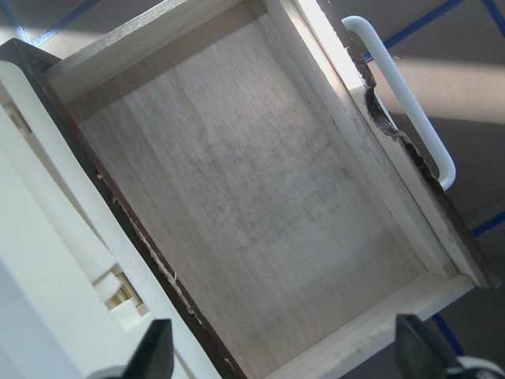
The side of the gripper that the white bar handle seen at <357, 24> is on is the right.
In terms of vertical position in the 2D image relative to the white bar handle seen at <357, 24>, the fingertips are further down.
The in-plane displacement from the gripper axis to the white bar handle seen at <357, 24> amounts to 0.069m right and 0.177m up.
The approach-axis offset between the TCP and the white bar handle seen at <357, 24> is 0.153m.
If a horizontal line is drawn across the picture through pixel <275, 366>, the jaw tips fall above it.
